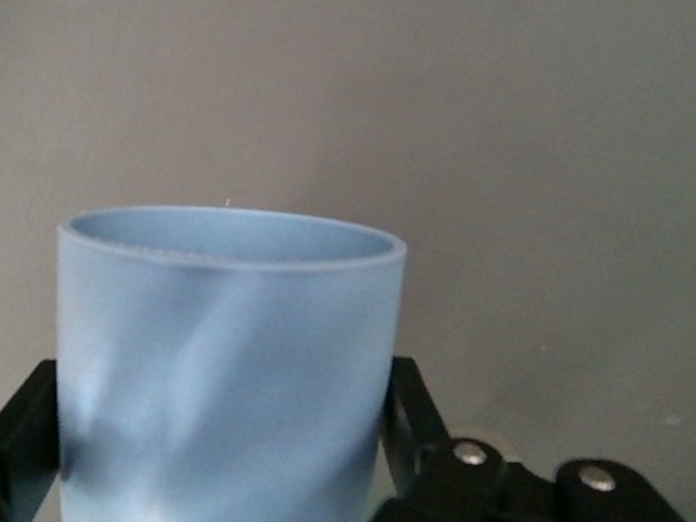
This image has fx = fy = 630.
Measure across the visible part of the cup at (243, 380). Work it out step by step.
True span ~ 6.7 cm
Endpoints: (59, 380), (386, 380)
Span in pixels = 386 - 59 = 327 px
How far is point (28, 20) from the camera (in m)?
0.513
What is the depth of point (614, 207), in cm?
55.2
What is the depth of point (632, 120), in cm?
51.7
